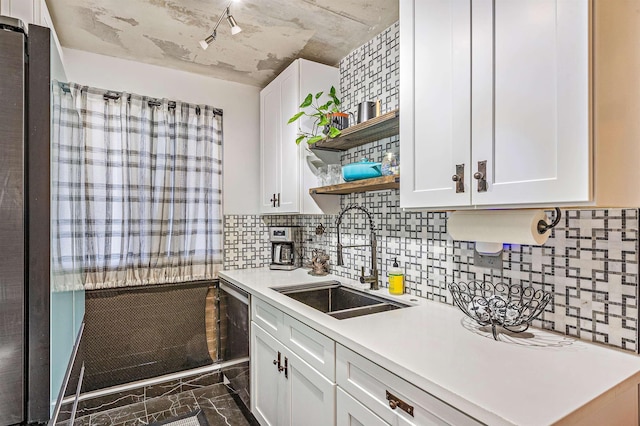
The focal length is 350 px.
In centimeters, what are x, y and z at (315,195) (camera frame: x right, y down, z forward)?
(-3, -12, 240)

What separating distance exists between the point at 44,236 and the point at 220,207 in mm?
1915

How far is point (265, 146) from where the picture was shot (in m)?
2.89

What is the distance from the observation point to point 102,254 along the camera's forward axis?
7.80ft

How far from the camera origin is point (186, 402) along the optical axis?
8.07ft

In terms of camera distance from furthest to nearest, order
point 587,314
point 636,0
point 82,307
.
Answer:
point 82,307 > point 587,314 > point 636,0

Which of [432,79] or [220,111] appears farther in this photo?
[220,111]

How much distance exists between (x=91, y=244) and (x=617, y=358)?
2786mm

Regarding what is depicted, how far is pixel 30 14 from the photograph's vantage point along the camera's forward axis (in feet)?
4.53

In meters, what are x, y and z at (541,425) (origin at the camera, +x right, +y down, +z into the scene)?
(0.46, 0.44, 0.72)

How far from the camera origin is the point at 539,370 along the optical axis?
969 millimetres

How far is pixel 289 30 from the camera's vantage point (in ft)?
6.98

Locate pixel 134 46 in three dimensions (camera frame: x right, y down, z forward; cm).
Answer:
(-126, -113, 235)

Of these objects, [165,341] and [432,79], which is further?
[165,341]

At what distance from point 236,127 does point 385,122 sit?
5.31 ft

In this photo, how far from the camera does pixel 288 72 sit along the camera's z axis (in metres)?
2.51

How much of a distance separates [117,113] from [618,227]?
283 cm

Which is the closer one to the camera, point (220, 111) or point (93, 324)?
point (93, 324)

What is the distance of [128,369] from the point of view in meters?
2.45

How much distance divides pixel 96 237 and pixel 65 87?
4.59ft

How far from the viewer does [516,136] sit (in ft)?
3.47

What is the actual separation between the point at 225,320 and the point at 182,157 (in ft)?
4.23

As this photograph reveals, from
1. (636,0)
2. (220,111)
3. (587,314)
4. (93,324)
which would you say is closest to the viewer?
(636,0)
